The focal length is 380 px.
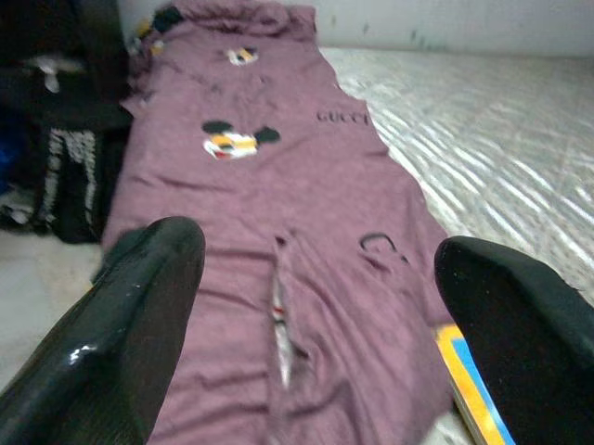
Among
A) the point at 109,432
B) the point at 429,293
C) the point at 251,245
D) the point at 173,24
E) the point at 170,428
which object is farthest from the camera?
the point at 173,24

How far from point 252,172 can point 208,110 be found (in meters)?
0.236

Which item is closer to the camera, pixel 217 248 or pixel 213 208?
pixel 217 248

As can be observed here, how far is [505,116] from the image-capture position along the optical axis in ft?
2.921

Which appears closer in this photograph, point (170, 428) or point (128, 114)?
point (170, 428)

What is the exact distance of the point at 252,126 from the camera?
68.2 centimetres

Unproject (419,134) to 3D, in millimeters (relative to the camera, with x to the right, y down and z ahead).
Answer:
(245, -177, 756)

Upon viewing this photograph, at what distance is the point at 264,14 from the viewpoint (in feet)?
3.667

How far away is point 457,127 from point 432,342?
24.57 inches

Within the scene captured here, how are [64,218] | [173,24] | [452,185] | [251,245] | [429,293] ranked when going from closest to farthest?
[429,293] < [251,245] < [452,185] < [64,218] < [173,24]

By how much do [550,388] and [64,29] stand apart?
1.044 m

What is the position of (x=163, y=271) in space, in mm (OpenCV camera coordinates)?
(-26, 9, 73)

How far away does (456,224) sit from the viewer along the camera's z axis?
51.8 cm

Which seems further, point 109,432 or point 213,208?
point 213,208

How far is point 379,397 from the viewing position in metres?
0.242

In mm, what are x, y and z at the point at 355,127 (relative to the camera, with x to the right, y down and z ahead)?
(109, -182, 720)

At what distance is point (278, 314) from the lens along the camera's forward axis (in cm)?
30.4

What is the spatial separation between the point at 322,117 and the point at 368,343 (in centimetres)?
54.9

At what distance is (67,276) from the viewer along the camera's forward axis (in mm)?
898

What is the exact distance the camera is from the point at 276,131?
2.218 feet

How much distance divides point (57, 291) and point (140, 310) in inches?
38.04

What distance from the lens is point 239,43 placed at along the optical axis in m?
1.051

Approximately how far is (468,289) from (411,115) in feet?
2.692
